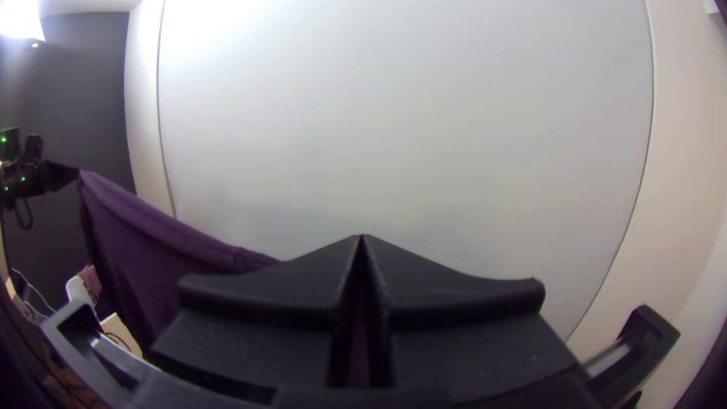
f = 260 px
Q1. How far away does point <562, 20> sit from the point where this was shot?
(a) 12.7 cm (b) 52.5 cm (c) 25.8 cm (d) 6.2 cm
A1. (a) 12.7 cm

